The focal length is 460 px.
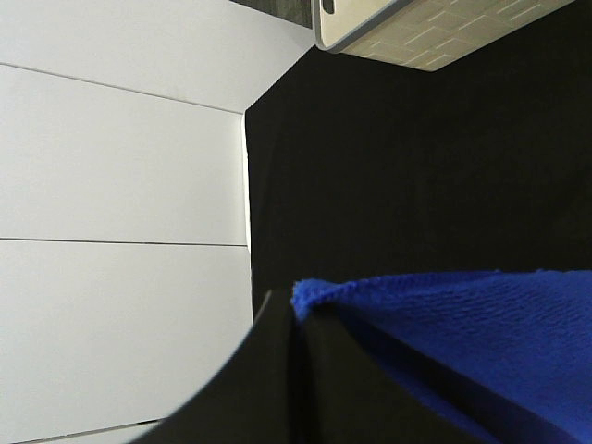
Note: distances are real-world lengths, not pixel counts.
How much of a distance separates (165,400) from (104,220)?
0.419 metres

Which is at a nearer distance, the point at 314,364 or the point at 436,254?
the point at 314,364

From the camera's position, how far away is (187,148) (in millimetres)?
1196

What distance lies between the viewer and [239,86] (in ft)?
4.388

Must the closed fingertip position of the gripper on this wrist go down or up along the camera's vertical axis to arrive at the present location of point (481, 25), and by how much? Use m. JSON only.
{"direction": "up", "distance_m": 0.259}

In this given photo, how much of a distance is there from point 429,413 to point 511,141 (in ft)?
2.038

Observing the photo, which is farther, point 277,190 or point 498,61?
point 277,190

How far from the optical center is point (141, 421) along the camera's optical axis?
964 millimetres

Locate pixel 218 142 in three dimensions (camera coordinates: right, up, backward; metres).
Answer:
(-0.206, 0.160, -1.246)

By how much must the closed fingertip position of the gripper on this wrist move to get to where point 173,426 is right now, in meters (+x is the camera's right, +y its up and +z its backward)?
(-0.016, 0.002, 0.059)

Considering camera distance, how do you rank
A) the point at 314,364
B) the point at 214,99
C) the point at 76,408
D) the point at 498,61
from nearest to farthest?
the point at 314,364, the point at 498,61, the point at 76,408, the point at 214,99

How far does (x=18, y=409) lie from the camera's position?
86.3 centimetres

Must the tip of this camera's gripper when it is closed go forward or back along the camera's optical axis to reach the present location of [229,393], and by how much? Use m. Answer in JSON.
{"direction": "back", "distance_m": 0.049}

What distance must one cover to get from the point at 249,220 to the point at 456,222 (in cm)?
62.7

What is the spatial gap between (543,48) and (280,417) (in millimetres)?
651

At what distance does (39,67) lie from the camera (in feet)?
3.491

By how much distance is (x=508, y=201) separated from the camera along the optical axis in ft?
2.007

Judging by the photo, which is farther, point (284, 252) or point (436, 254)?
point (284, 252)

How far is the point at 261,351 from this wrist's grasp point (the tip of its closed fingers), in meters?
0.036

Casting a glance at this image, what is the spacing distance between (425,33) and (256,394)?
615mm

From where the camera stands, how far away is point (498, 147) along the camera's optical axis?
2.067 feet

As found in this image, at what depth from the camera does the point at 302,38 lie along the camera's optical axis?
1526 mm

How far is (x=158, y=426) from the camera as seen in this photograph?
62mm

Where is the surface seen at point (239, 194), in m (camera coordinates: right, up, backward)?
(-0.149, 0.019, -1.227)

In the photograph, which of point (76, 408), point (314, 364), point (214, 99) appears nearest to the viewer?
point (314, 364)

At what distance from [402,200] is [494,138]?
0.587 feet

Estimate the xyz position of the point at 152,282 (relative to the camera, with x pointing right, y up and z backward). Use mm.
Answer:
(-327, -186, -1054)
